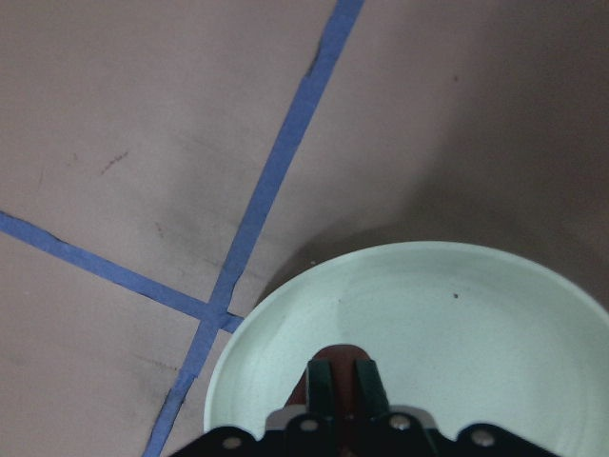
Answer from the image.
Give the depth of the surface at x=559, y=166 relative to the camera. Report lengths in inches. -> 7.3
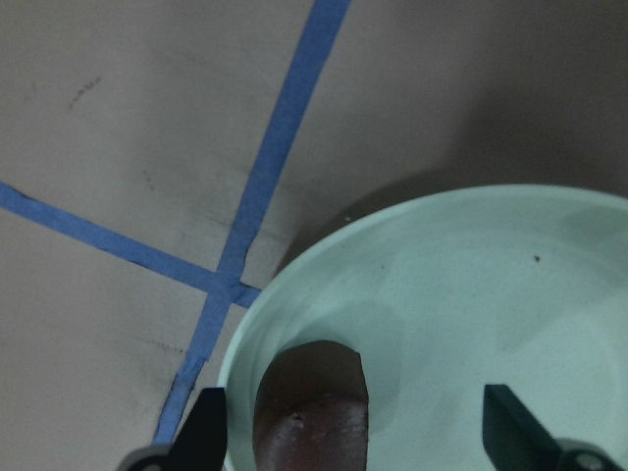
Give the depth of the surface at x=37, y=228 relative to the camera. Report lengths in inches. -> 7.2
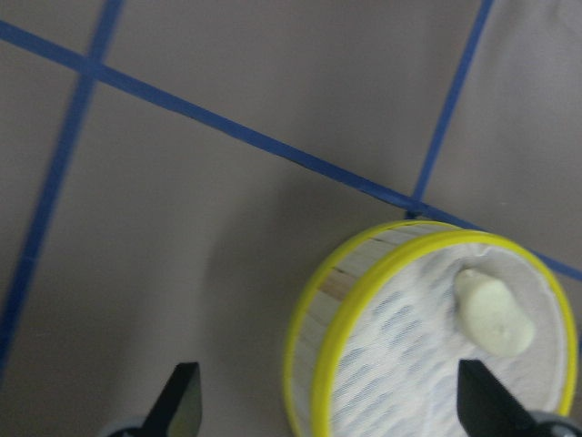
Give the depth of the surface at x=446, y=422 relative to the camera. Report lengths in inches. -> 12.9
